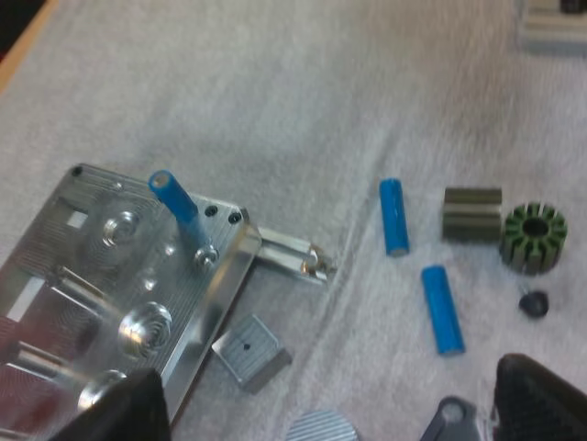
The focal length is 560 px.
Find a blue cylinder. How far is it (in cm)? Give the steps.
Location: (437, 289)
Endpoints: (432, 267), (452, 353)
Apparent span = √((452 - 432)² + (353 - 267)²) = 88 px
Real span ≈ 6.4 cm
Distance = focal length · real span / apparent span = 560 · 6.4 / 88 = 40.7 cm
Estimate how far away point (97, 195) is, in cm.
46.7
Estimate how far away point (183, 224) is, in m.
0.43
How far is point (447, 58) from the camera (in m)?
0.53
